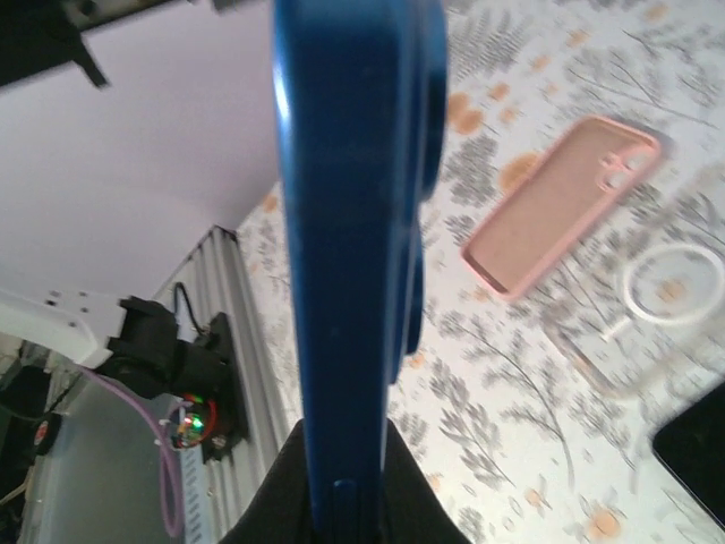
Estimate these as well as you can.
lens-to-spot at [521, 203] distance: 40.5cm
point-to-point distance the spot at [468, 96]–the spot at [23, 487]: 151.7cm
the spot at [229, 332] or the spot at [596, 210] farther away: the spot at [229, 332]
depth at the spot at [646, 383]: 28.7cm
closer to camera (the spot at [468, 96] vs the spot at [156, 111]): the spot at [468, 96]
